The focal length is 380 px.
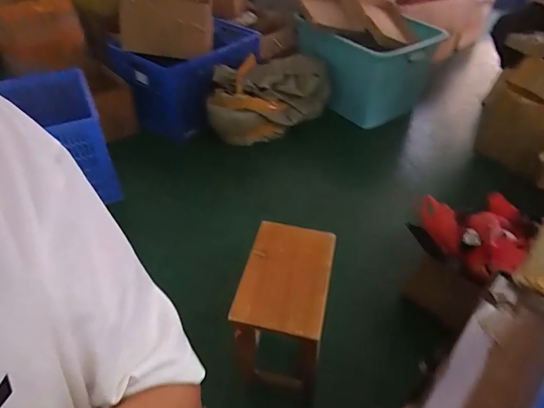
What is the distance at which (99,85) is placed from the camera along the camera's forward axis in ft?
5.560

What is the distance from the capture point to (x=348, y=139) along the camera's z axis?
1.787m

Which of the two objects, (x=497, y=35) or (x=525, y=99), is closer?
(x=525, y=99)

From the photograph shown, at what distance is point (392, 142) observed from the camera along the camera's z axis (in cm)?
174.9

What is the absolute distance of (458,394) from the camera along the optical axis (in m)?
0.409

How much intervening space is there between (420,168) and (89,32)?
162.9 centimetres

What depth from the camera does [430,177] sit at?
176.7 centimetres

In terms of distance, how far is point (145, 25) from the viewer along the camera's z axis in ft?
5.341

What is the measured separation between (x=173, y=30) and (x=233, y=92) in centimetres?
34.8

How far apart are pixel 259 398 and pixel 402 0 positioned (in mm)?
2295

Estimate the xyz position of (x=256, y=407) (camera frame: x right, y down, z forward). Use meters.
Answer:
(-0.048, 0.628, 1.174)

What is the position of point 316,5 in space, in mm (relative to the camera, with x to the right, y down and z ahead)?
(242, -1074, 2059)

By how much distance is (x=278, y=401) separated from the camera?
46.07 inches

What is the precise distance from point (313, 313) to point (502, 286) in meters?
0.424

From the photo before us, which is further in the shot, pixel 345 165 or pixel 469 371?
pixel 345 165

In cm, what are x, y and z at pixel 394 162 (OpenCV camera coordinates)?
(56.9, -19.4, 176.5)

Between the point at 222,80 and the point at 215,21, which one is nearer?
the point at 222,80

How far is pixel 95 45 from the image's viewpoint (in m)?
1.716

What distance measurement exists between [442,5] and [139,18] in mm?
1660

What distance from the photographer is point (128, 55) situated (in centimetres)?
167.0

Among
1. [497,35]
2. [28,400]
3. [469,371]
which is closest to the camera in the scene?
[28,400]

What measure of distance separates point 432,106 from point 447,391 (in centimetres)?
204.6

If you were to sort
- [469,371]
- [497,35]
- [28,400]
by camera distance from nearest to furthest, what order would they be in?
[28,400] → [469,371] → [497,35]
